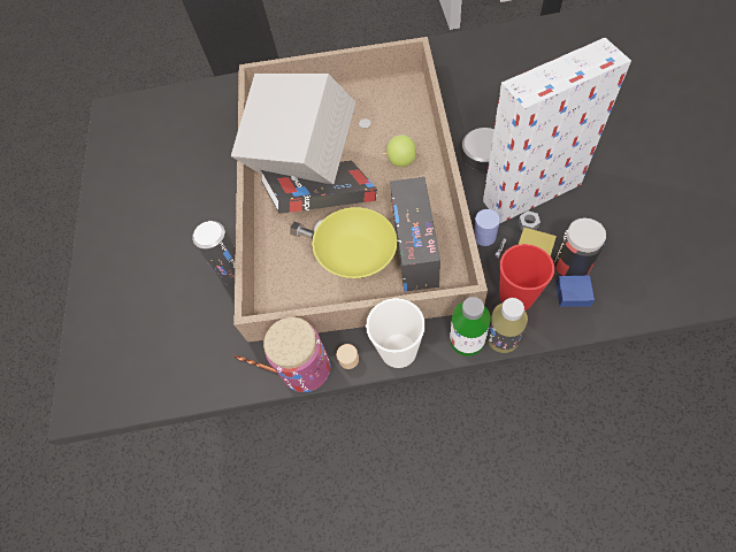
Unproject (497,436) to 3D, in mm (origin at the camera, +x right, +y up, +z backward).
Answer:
(391, -485, -1628)

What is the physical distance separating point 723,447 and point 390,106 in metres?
1.364

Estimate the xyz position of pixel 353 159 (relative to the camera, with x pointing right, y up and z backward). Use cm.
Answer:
(-2.9, 23.4, -108.0)

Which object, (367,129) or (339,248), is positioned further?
(367,129)

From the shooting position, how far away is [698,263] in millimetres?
906

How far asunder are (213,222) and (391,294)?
320 mm

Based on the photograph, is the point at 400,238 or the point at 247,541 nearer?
the point at 400,238

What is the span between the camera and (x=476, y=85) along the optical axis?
1.148 meters

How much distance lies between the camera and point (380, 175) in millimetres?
1054

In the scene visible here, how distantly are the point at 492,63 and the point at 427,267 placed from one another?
0.576 meters

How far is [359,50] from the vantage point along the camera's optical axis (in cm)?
112.5

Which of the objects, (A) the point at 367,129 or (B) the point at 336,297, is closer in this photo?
(B) the point at 336,297

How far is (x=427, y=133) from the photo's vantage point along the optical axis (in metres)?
1.093

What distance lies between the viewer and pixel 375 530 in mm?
1537

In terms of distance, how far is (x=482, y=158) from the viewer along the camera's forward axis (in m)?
1.010

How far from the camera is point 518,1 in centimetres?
256.0

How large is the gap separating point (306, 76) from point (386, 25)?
187.9cm
